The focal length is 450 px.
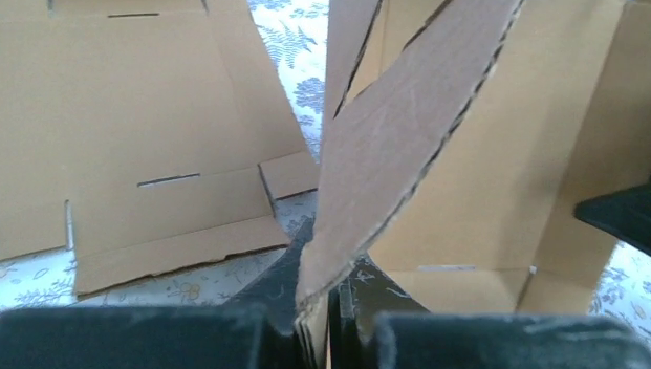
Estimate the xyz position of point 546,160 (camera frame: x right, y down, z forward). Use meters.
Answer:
(0.183, -0.020, 0.367)

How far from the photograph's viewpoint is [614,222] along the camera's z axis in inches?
12.90

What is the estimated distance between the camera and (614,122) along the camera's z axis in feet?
1.098

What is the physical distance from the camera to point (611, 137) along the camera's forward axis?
340 mm

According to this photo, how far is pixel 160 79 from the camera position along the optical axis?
1.705ft

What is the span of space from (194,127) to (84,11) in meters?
0.223

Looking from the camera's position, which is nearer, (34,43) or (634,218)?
(634,218)

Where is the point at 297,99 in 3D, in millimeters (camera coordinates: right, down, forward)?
(-34, -105, 552)

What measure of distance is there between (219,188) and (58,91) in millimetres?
206

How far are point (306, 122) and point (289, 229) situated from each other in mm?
145

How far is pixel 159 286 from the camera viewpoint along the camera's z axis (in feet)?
1.300

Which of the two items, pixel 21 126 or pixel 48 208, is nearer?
pixel 48 208

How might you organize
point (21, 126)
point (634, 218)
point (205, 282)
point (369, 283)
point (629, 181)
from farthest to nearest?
point (21, 126)
point (205, 282)
point (629, 181)
point (634, 218)
point (369, 283)

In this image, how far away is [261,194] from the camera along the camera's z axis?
1.502 feet

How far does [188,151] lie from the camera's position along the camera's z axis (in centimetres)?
47.3

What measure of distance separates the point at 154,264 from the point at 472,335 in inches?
15.57

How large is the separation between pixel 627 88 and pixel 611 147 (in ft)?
0.155

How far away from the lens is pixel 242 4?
2.015 feet

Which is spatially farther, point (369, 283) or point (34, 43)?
point (34, 43)

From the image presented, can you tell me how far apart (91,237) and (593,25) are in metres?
0.437

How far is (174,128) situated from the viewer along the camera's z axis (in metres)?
0.485

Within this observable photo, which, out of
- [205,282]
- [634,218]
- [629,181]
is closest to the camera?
[634,218]

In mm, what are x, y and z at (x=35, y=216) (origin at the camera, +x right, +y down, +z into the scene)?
(-257, 28, 404)
